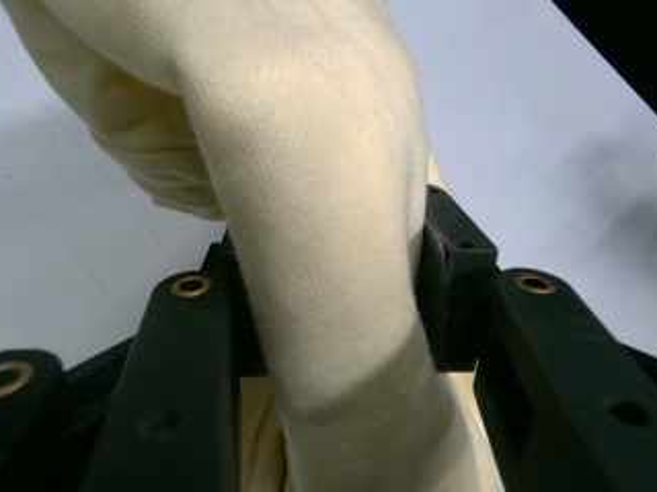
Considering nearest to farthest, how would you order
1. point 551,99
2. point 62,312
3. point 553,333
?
1. point 553,333
2. point 62,312
3. point 551,99

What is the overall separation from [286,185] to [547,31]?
1.389ft

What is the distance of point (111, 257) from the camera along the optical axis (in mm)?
181

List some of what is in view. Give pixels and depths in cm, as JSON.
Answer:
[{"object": "cloth", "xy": [313, 195], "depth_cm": 6.8}]

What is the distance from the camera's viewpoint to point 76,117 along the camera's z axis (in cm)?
19.4

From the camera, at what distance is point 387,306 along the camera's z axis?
76mm

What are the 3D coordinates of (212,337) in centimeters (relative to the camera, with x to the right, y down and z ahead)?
(-1.7, 1.4, 6.6)

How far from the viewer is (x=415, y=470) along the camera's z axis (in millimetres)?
82

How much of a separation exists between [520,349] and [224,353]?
0.146 feet

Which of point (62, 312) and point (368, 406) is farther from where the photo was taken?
point (62, 312)

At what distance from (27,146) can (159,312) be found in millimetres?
156

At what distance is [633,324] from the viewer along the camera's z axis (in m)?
0.31

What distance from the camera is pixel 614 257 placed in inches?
12.88

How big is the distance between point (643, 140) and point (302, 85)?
1.472ft

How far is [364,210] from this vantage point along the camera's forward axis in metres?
0.07

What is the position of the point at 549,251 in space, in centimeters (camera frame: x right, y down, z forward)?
(14.6, 0.3, 29.8)

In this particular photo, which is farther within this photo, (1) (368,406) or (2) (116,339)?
(2) (116,339)

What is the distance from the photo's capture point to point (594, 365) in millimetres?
61
